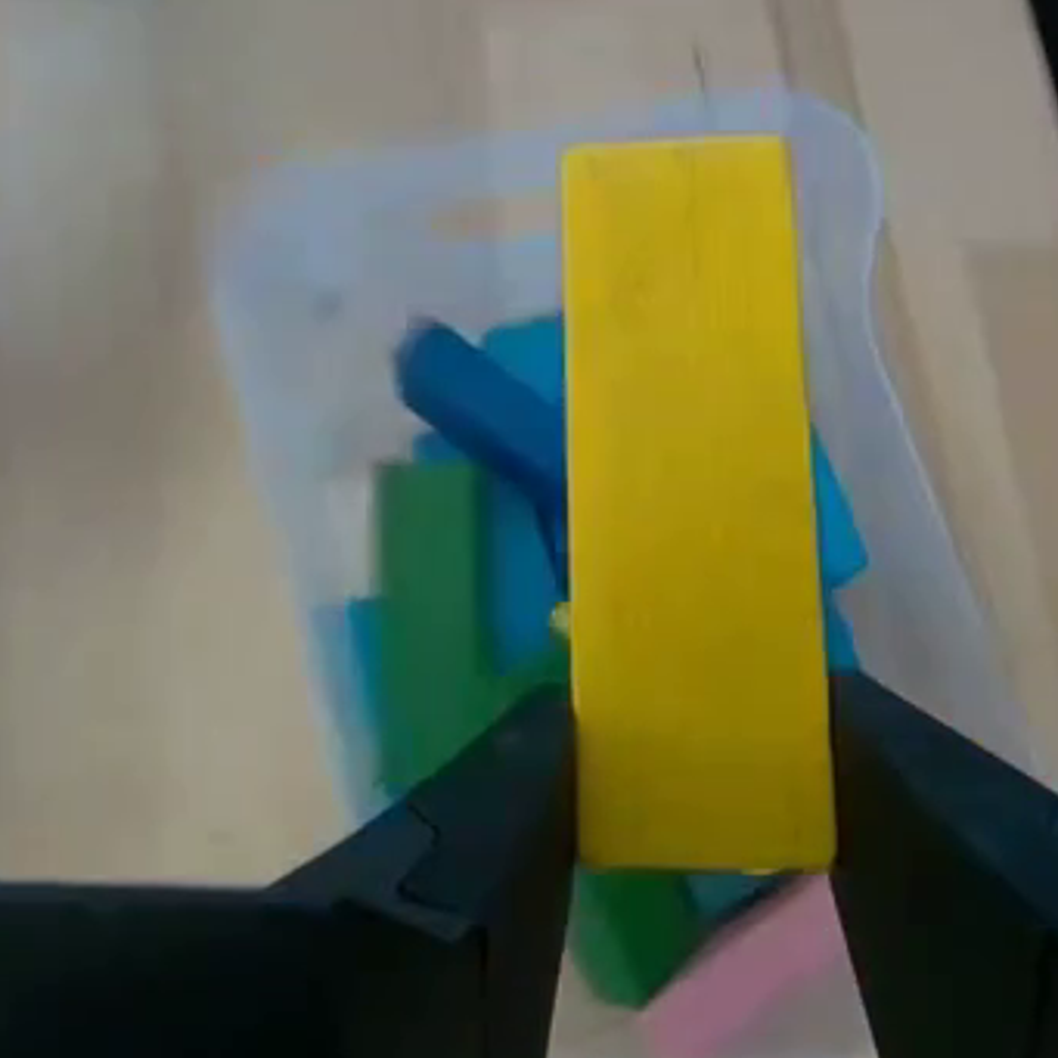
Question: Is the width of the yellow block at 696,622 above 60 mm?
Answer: no

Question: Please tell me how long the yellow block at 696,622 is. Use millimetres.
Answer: Estimated 75 mm.

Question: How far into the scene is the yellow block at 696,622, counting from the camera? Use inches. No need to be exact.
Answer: Roughly 4 in from the viewpoint.

